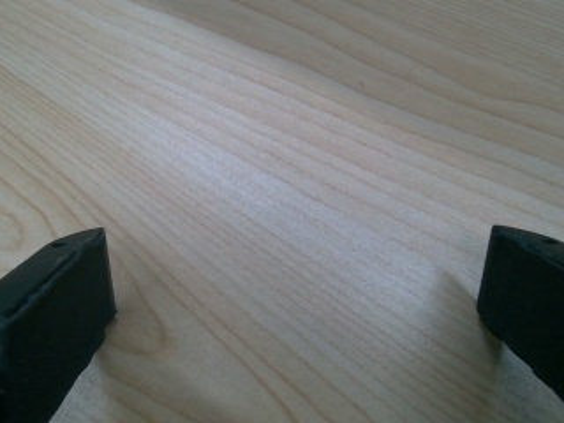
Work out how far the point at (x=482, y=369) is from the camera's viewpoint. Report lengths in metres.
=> 0.100
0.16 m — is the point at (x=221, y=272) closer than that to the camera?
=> Yes.
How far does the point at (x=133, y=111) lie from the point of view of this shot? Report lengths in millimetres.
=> 127
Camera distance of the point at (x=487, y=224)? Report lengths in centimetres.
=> 11.7
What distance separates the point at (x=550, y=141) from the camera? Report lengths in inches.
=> 5.2
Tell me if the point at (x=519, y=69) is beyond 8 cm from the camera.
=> Yes.
